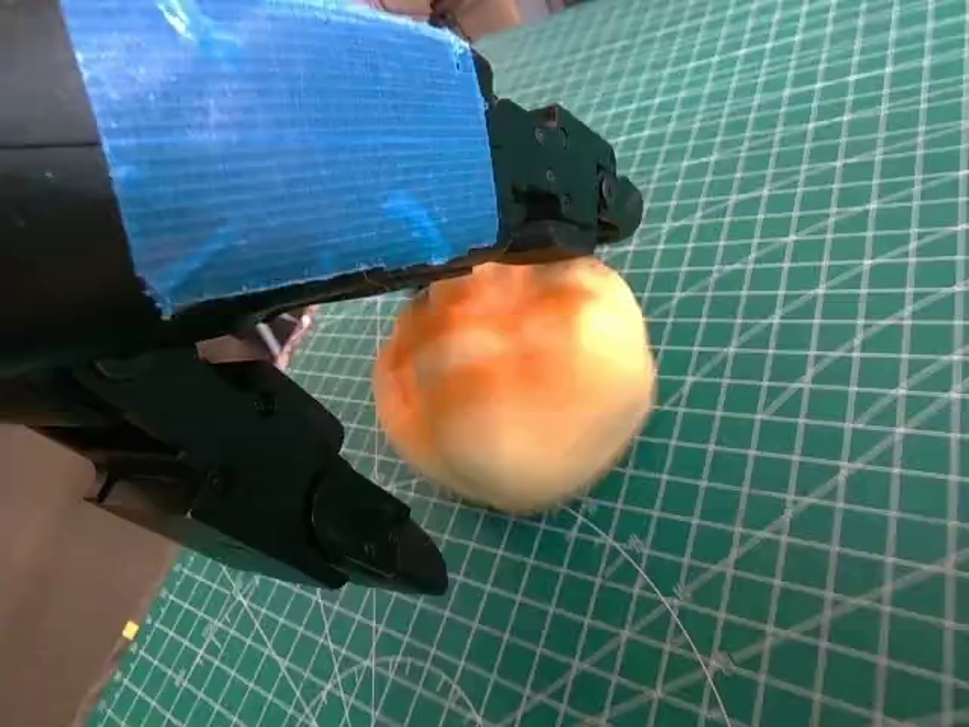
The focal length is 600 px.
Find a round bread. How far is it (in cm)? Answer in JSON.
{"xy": [517, 385], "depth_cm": 13.5}
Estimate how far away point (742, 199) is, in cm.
18.5
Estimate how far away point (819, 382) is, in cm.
14.2
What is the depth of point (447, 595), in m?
0.160
